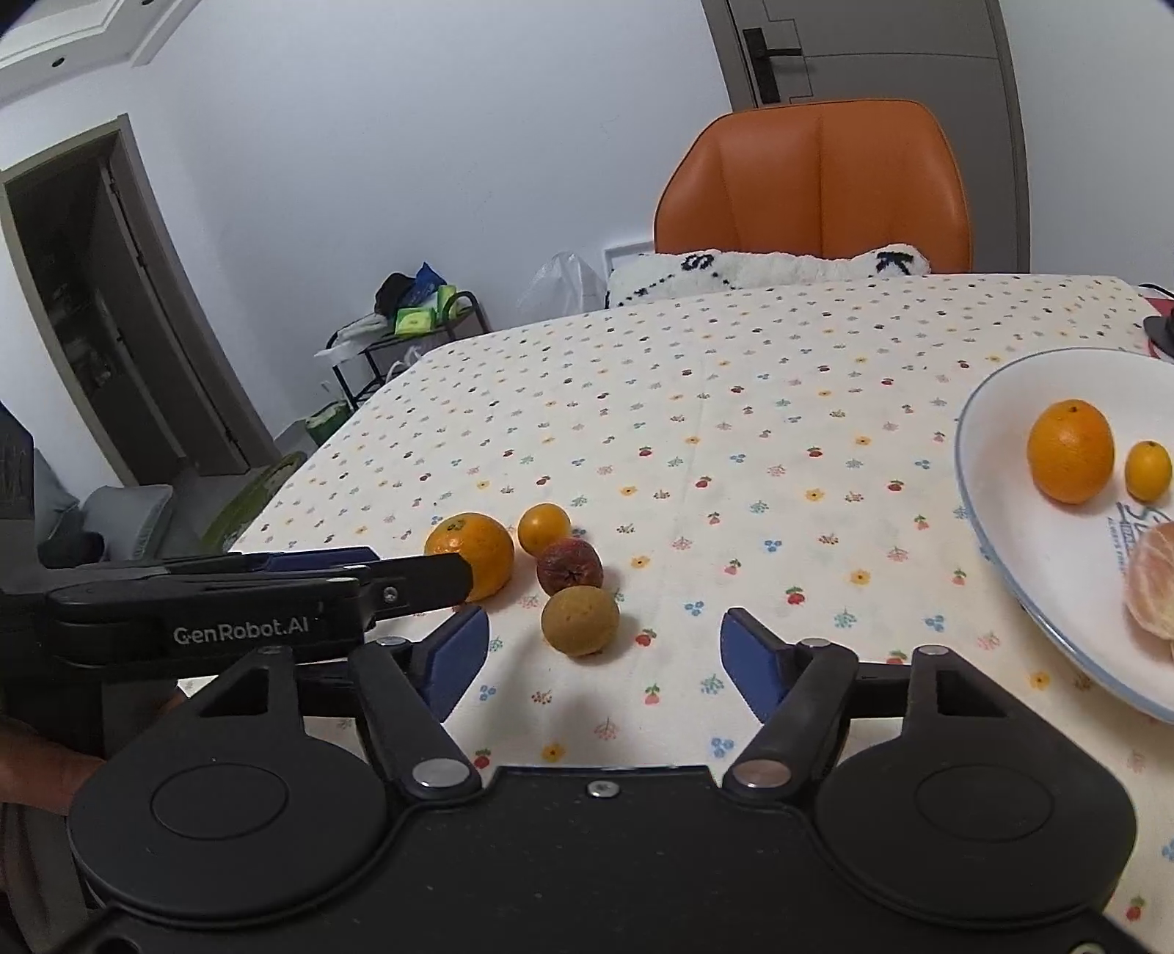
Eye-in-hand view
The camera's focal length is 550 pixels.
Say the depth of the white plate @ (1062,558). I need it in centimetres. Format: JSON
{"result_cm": 14.8}
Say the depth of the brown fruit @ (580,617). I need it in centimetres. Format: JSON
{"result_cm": 18.3}
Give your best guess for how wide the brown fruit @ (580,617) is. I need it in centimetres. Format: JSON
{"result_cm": 2.8}
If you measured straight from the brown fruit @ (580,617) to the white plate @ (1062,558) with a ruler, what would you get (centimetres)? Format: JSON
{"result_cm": 18.1}
